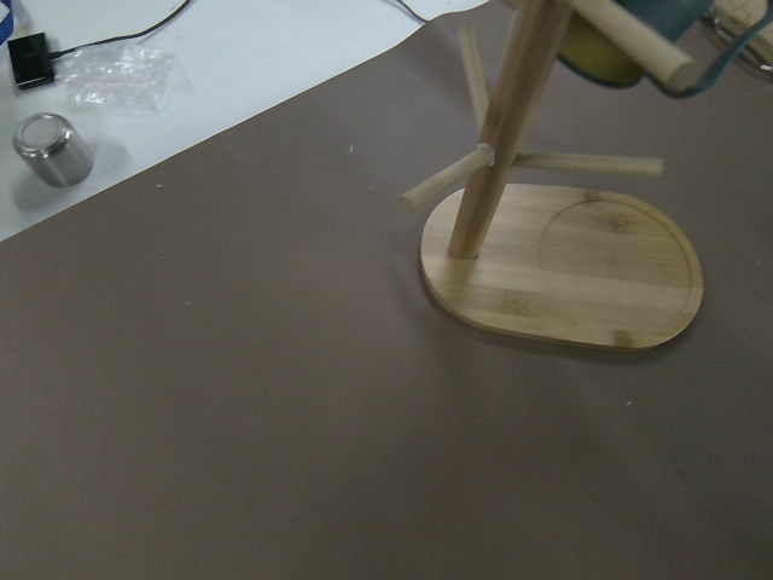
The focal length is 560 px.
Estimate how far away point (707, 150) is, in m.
0.499
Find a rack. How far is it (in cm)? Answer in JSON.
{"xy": [556, 266], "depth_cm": 43.5}
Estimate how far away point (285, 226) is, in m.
0.450
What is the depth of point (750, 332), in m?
0.428
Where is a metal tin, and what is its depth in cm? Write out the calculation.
Pixel: (52, 148)
Opposite edges: (31, 170), (77, 131)
Span in pixels = √((77 − 31)² + (170 − 131)²) = 60 px
Actual span ≈ 5.8 cm
Distance = focal length × actual span ÷ span in pixels = 560 × 5.8 ÷ 60 = 54.1 cm
